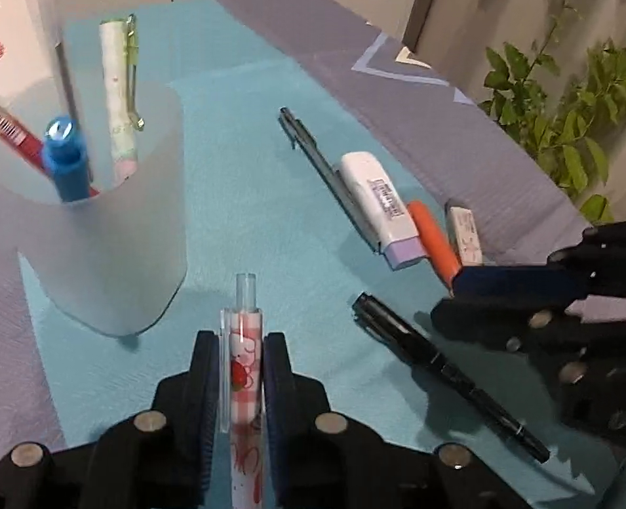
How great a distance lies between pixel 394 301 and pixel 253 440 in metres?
0.120

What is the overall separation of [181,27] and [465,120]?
0.288m

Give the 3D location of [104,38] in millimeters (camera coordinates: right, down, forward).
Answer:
(-71, -77, 113)

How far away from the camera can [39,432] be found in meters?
0.130

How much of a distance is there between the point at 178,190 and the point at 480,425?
17.9 centimetres

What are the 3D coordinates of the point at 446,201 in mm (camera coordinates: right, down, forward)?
(92, -36, 265)

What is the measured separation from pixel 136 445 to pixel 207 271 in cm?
13.5

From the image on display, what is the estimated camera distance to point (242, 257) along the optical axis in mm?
206

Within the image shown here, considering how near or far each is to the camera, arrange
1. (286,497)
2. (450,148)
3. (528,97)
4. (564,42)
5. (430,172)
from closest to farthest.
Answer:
(286,497), (430,172), (450,148), (528,97), (564,42)

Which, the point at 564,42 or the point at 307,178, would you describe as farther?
the point at 564,42

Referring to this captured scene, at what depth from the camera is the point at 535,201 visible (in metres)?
0.292

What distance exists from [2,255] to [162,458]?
17.6 cm

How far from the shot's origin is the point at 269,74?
0.310 meters

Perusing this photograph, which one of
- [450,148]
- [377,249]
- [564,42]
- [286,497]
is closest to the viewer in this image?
[286,497]

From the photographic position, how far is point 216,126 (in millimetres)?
259

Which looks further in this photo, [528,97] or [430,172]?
[528,97]

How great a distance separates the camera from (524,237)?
0.262 meters

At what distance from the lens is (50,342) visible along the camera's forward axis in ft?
0.508

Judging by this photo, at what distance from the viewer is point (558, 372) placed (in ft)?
0.312

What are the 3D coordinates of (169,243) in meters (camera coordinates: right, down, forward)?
(-0.055, -0.004, 0.148)

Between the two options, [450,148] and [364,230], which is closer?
[364,230]

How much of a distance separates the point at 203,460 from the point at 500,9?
91.2cm

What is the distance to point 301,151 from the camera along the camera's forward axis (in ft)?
0.860
